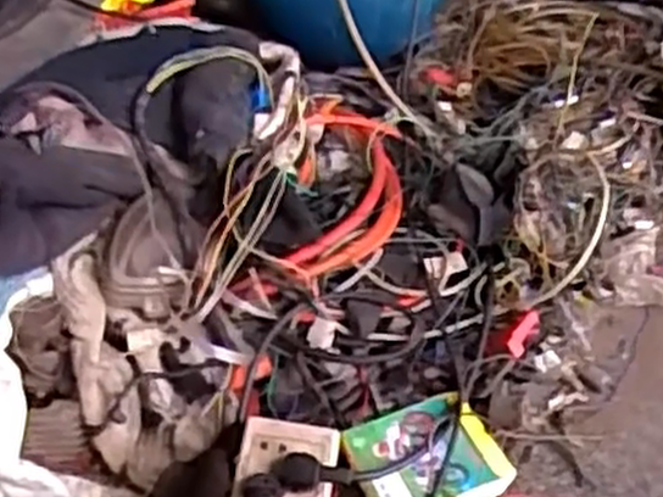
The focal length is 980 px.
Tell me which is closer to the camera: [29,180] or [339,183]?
[29,180]

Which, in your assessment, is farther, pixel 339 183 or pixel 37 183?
pixel 339 183

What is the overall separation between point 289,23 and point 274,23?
0.028 m

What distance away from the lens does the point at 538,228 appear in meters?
0.998

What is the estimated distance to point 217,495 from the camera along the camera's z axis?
34.99 inches

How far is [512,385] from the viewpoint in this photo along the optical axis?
3.054ft

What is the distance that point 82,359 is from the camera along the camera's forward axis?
95.3cm

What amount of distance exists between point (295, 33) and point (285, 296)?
1.686 feet

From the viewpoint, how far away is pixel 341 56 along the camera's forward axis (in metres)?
1.378

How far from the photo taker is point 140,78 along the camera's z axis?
3.756ft

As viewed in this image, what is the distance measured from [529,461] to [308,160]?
17.81 inches

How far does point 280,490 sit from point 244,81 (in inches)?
20.42

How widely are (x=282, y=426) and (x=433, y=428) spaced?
0.461 feet

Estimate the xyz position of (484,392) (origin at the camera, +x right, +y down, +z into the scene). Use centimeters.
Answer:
(14.8, 13.9, 93.2)

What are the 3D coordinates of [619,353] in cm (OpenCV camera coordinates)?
(30.1, 11.0, 99.7)

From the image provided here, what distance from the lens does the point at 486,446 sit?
2.939 feet

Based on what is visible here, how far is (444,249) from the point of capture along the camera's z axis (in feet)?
3.465

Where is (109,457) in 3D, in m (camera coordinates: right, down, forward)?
(-0.204, 0.193, 0.934)

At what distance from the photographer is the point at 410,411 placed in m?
0.929

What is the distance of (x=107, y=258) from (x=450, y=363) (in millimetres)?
360

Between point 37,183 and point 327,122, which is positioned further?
point 327,122
